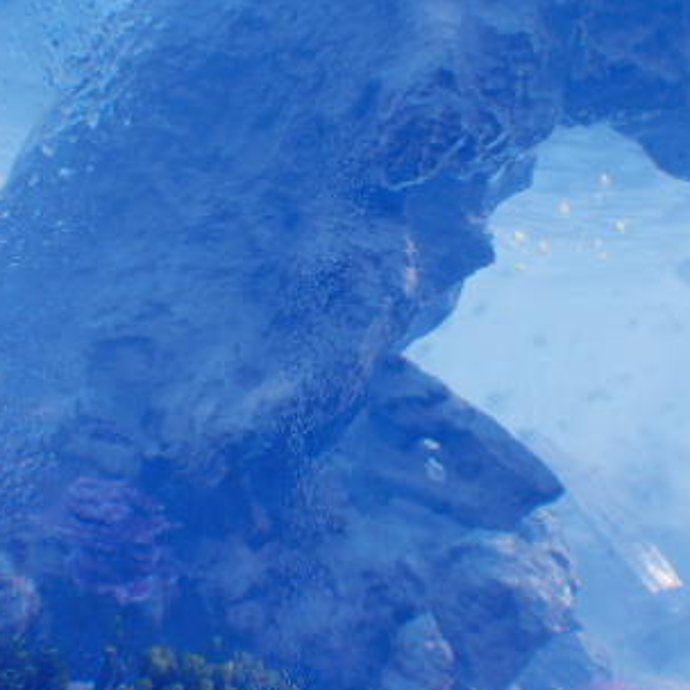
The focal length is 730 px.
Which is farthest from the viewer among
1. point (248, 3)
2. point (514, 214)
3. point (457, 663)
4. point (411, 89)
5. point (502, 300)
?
point (502, 300)

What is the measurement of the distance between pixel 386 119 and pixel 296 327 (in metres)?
3.59

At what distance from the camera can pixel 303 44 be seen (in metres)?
11.6

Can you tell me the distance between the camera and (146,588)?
9571 millimetres

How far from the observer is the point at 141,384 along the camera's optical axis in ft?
41.1

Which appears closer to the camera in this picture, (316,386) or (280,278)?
(316,386)

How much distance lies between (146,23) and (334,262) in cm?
568

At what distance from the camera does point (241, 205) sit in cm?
1254

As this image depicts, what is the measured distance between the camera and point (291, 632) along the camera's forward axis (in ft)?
35.6

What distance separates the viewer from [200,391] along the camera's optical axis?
1158cm

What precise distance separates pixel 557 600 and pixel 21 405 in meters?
9.61

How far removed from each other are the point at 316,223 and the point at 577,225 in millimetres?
25043

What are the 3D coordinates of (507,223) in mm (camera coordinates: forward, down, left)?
(35252, -6089, -7728)

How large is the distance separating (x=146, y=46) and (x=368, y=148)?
4.78m

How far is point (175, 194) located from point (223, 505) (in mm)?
5414

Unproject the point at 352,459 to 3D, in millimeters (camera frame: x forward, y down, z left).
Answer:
(14202, 2034, -83)

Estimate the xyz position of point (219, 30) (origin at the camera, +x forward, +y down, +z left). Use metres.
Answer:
(11.90, -5.52, 2.23)

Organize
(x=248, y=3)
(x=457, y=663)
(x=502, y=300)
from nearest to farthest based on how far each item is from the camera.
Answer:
(x=457, y=663) → (x=248, y=3) → (x=502, y=300)

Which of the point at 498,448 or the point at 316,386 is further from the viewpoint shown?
the point at 498,448

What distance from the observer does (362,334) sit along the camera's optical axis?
1133cm

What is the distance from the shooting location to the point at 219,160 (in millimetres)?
12720

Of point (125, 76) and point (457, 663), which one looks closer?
point (457, 663)

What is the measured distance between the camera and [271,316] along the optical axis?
12133mm
